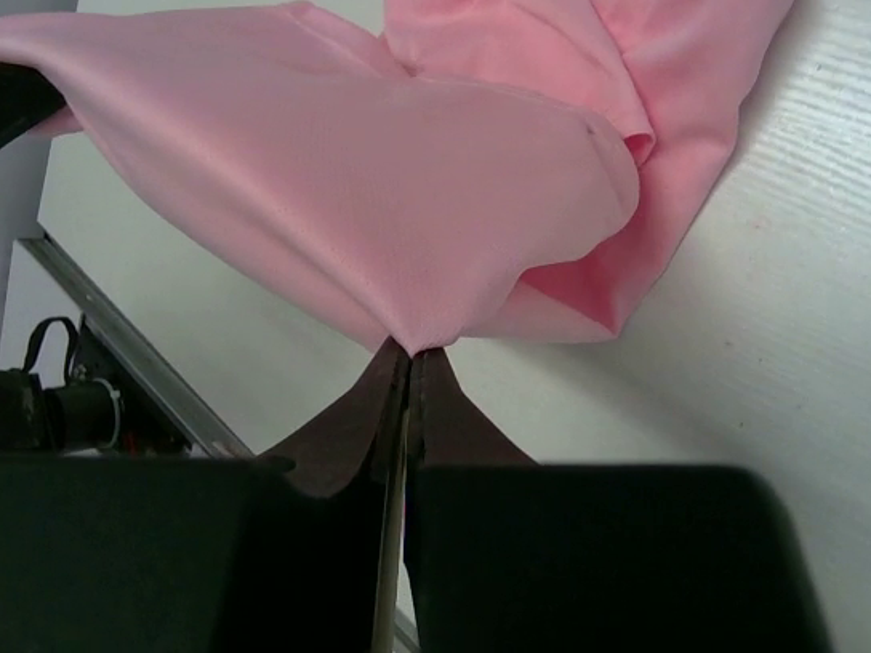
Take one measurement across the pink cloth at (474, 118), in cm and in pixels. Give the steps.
Physical size: about 27.3 cm
Endpoints: (56, 118), (735, 118)
Apparent size = 735 - 56 = 679 px
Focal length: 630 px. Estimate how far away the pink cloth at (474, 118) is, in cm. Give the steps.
Depth = focal length * physical size / apparent size = 630 * 27.3 / 679 = 25.3 cm
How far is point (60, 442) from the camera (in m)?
0.527
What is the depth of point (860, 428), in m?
0.245
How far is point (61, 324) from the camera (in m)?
0.666
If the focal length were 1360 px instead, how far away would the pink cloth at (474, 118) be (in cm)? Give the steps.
Depth = focal length * physical size / apparent size = 1360 * 27.3 / 679 = 54.7 cm
